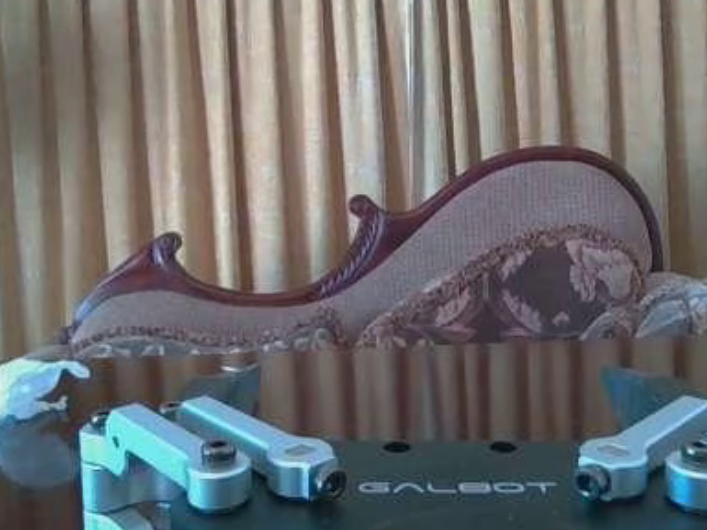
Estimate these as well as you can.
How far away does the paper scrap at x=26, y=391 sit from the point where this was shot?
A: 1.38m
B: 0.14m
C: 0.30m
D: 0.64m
D
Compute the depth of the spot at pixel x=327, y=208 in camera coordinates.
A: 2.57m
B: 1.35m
A
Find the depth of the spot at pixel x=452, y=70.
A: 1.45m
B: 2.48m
B
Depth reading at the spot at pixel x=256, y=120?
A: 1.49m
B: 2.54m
B
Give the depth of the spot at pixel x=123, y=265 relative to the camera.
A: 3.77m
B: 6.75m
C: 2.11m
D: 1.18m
C
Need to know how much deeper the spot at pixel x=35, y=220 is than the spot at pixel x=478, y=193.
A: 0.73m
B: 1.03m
A
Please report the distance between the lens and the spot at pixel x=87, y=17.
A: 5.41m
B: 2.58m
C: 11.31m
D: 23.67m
B
